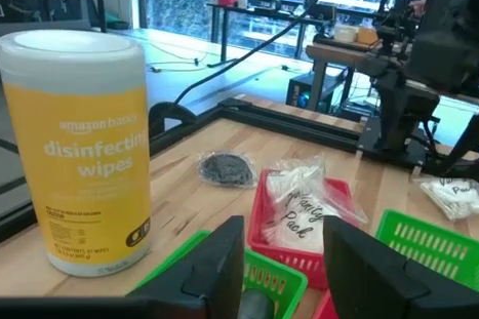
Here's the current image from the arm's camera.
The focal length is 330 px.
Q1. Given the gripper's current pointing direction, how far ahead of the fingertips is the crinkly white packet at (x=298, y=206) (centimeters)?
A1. Still 24.0 cm.

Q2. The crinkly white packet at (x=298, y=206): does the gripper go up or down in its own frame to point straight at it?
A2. Shift down.

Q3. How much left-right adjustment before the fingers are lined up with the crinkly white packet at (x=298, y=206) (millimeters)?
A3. Looks like 34 mm right.

